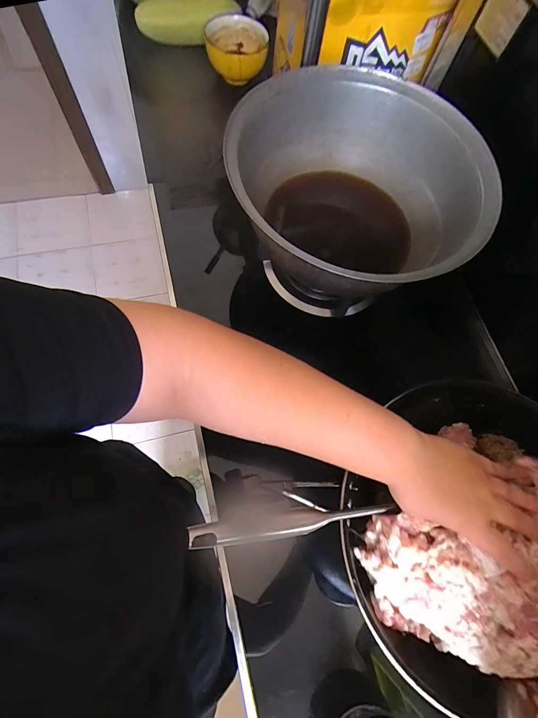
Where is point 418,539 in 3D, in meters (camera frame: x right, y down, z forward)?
(0.147, 0.177, 0.328)

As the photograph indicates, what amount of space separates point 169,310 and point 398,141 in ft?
1.651

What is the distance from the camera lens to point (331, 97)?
500mm

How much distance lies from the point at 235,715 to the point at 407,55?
1.698 metres

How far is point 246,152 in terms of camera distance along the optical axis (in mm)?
466

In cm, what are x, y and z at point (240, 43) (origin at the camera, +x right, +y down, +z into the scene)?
(-6.4, -70.9, 75.3)

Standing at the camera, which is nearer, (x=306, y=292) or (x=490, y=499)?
(x=490, y=499)

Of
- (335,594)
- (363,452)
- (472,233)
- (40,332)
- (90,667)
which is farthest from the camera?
(335,594)

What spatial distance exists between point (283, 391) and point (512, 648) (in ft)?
0.989

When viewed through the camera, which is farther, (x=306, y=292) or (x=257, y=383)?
(x=306, y=292)

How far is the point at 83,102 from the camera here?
1.415 m

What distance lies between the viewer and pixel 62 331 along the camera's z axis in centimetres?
22.5

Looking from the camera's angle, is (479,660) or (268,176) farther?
(268,176)

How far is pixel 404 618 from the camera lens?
12.90 inches

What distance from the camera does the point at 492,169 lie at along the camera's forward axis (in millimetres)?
443

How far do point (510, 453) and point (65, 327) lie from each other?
45.7 centimetres

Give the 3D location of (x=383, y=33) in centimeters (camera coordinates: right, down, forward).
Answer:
(19.3, -55.1, 56.7)

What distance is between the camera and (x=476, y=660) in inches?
11.97

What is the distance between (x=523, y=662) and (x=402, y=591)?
103 mm

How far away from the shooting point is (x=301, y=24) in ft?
1.826

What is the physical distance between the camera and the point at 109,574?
0.185 metres

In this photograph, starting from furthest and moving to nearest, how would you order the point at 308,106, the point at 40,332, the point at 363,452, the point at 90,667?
1. the point at 308,106
2. the point at 363,452
3. the point at 40,332
4. the point at 90,667

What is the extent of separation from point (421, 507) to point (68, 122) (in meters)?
1.862
